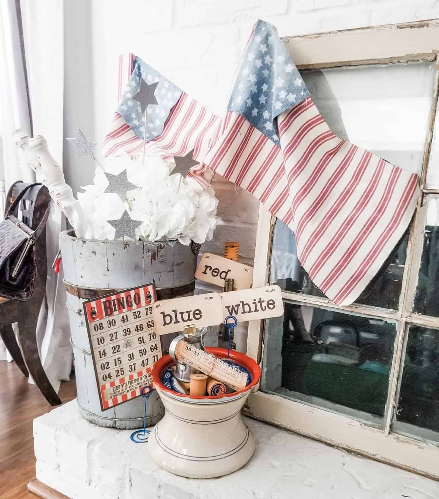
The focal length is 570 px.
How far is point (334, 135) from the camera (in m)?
0.91
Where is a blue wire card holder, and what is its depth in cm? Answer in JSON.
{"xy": [143, 432], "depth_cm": 95.3}
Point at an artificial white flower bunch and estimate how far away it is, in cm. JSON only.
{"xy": [150, 202], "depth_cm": 89.5}
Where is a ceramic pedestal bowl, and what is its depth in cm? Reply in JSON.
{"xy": [203, 426], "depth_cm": 84.5}
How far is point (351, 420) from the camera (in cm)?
93.1
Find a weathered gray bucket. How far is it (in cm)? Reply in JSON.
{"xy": [107, 279], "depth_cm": 90.8}
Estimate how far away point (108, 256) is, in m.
0.90
